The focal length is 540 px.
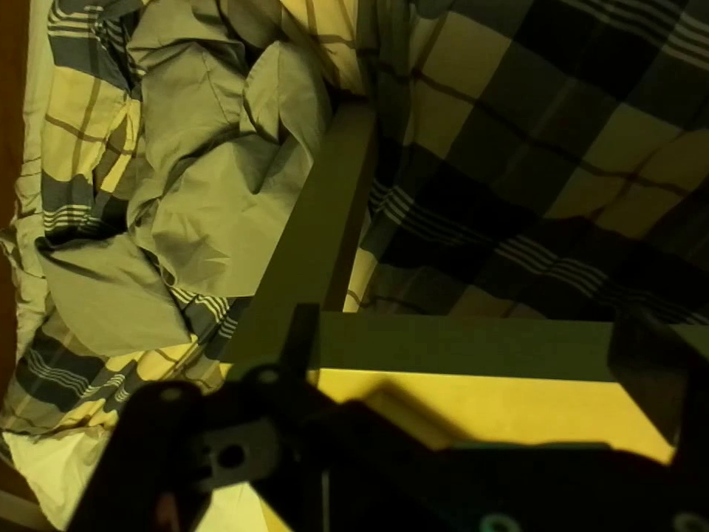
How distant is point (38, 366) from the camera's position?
3.110ft

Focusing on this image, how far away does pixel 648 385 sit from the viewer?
0.139 metres

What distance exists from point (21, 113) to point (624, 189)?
1.559 meters

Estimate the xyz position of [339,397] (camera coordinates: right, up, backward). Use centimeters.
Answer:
(-0.9, -7.7, -31.7)

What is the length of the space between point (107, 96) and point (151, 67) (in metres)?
0.109

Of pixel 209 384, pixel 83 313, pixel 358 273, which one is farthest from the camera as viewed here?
pixel 209 384

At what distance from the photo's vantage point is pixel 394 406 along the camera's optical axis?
31.1 centimetres

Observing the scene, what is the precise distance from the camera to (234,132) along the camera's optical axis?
613mm

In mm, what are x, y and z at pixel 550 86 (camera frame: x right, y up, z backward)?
(214, 196, -590)

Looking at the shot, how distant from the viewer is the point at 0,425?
1.060 m

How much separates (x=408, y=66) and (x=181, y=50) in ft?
0.824

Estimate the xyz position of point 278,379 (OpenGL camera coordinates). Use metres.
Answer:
(-0.016, -0.024, -0.115)

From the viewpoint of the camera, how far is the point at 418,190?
675 millimetres

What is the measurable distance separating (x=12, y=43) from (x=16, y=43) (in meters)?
0.010

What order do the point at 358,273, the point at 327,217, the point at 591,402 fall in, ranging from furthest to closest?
the point at 358,273 → the point at 327,217 → the point at 591,402

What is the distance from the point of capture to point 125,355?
0.918 meters

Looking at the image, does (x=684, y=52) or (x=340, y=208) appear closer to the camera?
(x=340, y=208)

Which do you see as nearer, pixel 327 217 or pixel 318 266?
pixel 318 266

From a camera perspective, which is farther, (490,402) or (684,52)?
(684,52)

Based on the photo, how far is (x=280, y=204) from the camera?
1.905 ft

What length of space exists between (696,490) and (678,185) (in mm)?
672

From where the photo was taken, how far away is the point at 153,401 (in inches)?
4.12

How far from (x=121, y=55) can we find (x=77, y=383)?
591mm
